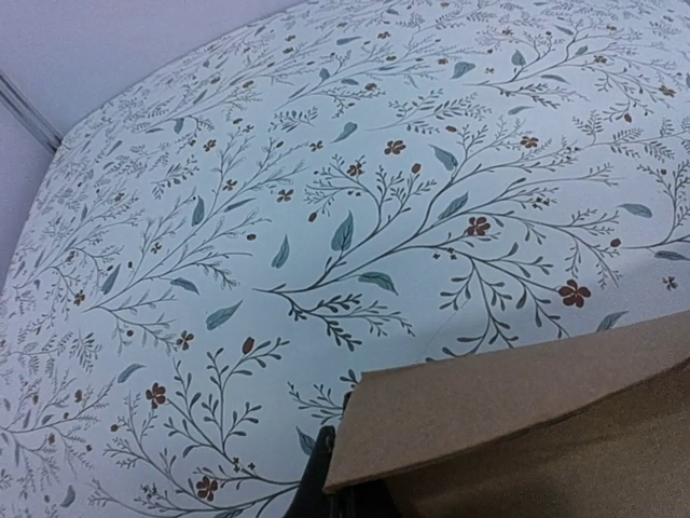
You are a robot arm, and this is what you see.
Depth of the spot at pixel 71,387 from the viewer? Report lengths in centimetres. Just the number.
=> 25.1
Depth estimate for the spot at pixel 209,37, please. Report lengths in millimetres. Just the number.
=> 538
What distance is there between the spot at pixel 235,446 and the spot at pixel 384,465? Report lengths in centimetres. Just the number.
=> 16.5
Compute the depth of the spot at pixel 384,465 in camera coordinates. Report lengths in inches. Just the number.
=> 2.5
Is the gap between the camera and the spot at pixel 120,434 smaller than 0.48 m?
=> Yes.
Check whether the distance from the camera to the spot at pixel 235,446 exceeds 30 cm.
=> No.
